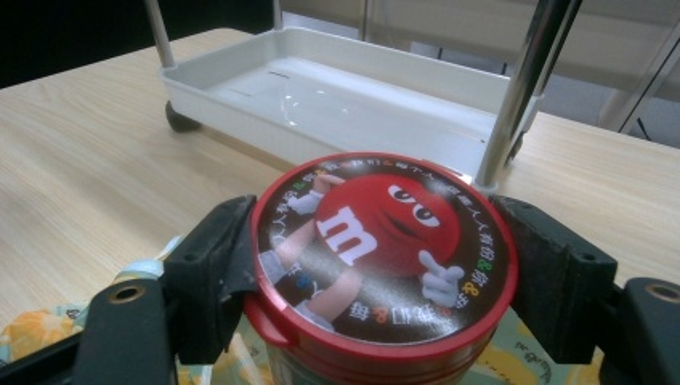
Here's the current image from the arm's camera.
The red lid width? Looks like 58 mm.
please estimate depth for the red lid 75 mm, roughly.
